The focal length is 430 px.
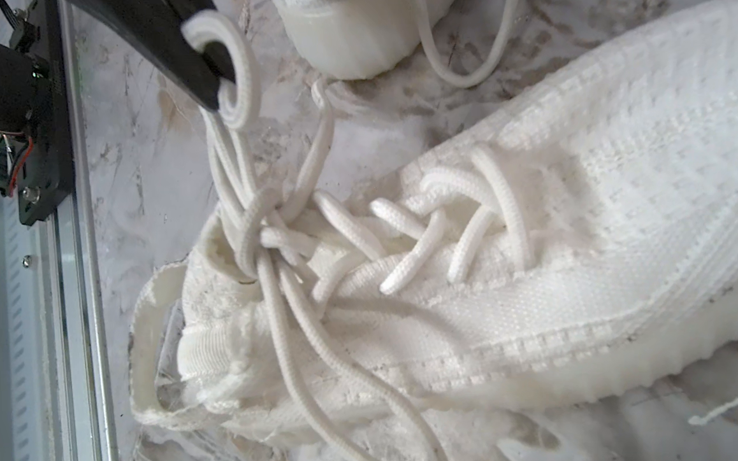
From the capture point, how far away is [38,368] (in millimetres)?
341

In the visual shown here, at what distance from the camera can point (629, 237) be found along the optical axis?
0.10 metres

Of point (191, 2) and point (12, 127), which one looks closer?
point (191, 2)

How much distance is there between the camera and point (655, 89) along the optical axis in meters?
0.11

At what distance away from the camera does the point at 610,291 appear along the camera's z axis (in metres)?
0.10

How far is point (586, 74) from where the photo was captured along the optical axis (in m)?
0.11

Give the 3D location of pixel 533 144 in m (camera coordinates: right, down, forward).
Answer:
(0.045, -0.021, 0.114)

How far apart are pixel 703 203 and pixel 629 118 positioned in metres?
0.03

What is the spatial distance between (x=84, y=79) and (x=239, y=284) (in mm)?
347

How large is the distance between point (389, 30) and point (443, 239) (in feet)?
0.33

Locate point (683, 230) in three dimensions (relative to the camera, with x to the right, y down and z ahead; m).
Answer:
(0.077, 0.000, 0.098)

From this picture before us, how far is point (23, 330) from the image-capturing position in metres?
0.37

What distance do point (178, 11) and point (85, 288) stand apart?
0.27 meters

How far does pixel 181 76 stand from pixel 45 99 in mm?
351

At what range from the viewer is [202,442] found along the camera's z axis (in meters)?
0.23

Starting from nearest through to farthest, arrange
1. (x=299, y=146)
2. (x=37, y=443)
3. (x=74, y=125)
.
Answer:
(x=299, y=146) < (x=37, y=443) < (x=74, y=125)

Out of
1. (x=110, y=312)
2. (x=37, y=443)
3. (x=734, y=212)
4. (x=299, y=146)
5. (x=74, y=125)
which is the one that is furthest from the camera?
(x=74, y=125)

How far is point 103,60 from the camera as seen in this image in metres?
0.37

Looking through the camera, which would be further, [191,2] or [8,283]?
[8,283]

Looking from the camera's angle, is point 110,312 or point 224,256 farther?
point 110,312

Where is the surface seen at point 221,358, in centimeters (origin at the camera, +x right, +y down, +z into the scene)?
(-4.2, 3.5, 12.6)

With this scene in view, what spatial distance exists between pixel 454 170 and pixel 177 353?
0.11m

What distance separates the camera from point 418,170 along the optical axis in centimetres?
12.9
